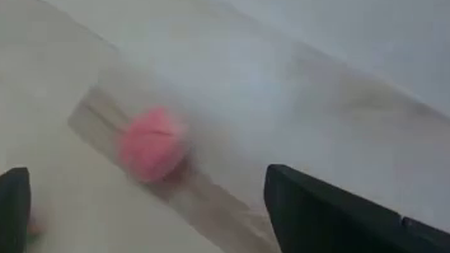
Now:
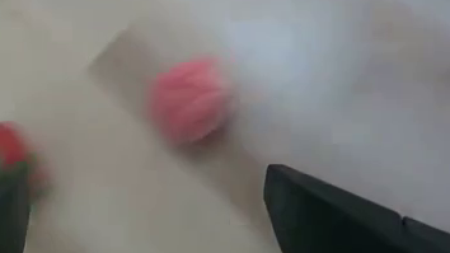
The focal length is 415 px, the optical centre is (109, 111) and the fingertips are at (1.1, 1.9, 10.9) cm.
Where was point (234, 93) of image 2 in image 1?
[190, 134]
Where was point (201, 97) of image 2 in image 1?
[163, 140]
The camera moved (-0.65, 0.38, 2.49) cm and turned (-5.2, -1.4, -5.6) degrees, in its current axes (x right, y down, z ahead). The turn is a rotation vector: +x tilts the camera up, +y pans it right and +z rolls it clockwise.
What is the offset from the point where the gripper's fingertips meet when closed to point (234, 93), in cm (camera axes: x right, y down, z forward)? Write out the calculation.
Same point in image 1: (190, 134)
Lens distortion: small
Corrected for the turn = (190, 134) rotated by (5.2, 1.4, 5.6) degrees = (200, 105)
Shift in x = 200 − 234 = -34 px
Pixels from centre = 200 − 109 = 91 px
Depth = (focal length × move right − pixels from centre × move ahead) / shift = (415 × (-0.65) − 91 × 2.49) / (-34) = (-269.75 − 226.59) / (-34) = -496.34 / (-34) = 14.6 cm
Right of the camera = (x − centre x) × depth / focal length = (234 − 109) × 14.6 / 415 = 4.4 cm
Down from the camera = (y − centre y) × depth / focal length = (93 − 111) × 14.6 / 415 = -0.6 cm
Offset = (right, down, depth) − fingertips = (4.4, -0.6, 14.6) − (1.1, 1.9, 10.9) = (3.3, -2.5, 3.7) cm
Between the fingers? no
